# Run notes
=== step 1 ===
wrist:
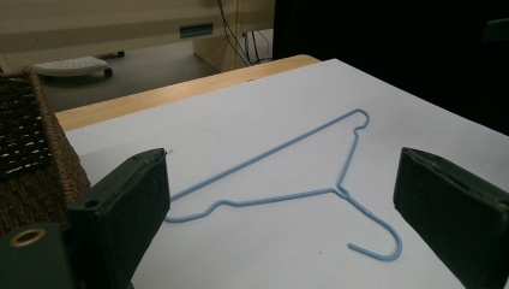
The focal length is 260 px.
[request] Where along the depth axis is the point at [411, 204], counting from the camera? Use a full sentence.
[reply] The camera is separated from the point at [411, 204] by 8.6 centimetres.
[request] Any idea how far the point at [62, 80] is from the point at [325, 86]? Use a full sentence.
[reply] The real-world distance between the point at [62, 80] and the point at [325, 86] is approximately 168.0 centimetres.
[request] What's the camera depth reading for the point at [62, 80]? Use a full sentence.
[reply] The camera sees the point at [62, 80] at a depth of 156.5 centimetres.
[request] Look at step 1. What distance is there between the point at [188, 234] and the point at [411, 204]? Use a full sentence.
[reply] The segment joining the point at [188, 234] and the point at [411, 204] has a length of 23.1 centimetres.
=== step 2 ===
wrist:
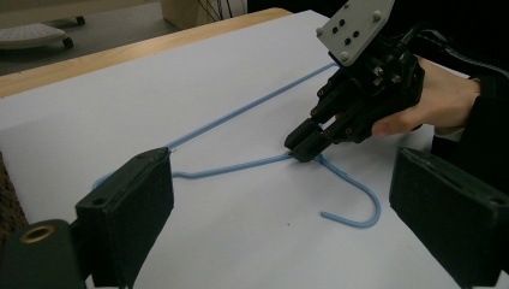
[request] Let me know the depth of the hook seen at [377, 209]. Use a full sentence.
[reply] The depth at the hook seen at [377, 209] is 24.8 centimetres.
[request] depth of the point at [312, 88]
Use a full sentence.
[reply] Judging by eye, the point at [312, 88] is 38.6 centimetres from the camera.
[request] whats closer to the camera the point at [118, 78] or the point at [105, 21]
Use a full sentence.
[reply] Weighing the point at [118, 78] against the point at [105, 21] for camera distance, the nearer is the point at [118, 78].
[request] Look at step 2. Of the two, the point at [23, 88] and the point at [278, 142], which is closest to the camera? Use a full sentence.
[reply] Weighing the point at [23, 88] against the point at [278, 142] for camera distance, the nearer is the point at [278, 142].
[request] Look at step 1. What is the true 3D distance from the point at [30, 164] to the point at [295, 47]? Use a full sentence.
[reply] The straight-line distance between the point at [30, 164] and the point at [295, 47] is 132.2 centimetres.
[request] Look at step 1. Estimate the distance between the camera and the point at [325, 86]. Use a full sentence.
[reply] The depth at the point at [325, 86] is 56.1 centimetres.
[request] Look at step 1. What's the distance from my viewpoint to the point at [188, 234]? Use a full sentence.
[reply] The z-distance from the camera to the point at [188, 234] is 26.9 centimetres.
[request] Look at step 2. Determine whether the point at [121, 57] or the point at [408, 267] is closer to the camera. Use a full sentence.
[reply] Between the point at [121, 57] and the point at [408, 267], the lens is nearest to the point at [408, 267].
